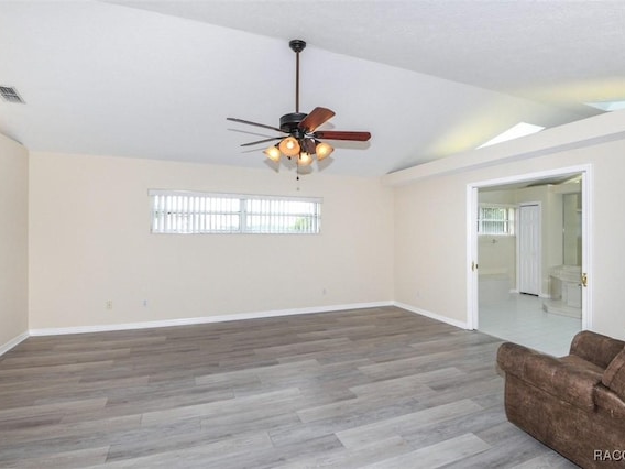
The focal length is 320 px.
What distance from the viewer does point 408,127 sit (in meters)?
4.86

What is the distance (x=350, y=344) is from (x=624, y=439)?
292 centimetres

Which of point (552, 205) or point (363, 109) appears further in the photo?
point (552, 205)

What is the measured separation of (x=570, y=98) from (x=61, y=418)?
20.2 ft

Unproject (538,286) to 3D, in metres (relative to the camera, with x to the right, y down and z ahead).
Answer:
(5.41, 1.25, 7.49)

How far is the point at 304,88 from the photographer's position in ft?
12.5

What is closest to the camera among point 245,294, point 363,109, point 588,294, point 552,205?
point 588,294

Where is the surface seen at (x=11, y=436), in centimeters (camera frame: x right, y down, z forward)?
(-217, 146, 240)

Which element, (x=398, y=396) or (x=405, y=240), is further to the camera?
(x=405, y=240)

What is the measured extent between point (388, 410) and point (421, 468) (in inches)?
26.4

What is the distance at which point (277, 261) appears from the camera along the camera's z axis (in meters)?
5.92

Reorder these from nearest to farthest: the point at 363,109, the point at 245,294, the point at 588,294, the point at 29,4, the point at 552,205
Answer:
the point at 29,4 < the point at 588,294 < the point at 363,109 < the point at 245,294 < the point at 552,205

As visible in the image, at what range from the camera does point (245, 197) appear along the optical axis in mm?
5748

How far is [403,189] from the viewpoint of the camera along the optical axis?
6500 mm

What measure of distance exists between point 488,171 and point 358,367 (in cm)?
330

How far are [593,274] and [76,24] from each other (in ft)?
18.3

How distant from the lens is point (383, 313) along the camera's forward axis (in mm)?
5992

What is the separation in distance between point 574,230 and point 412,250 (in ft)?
15.2

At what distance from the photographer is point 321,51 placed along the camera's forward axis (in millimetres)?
3250

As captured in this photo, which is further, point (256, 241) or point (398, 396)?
point (256, 241)

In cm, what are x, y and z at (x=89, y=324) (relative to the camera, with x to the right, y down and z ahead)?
(-333, 134, 494)

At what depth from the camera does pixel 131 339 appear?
458cm

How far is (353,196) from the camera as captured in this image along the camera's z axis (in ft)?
21.2
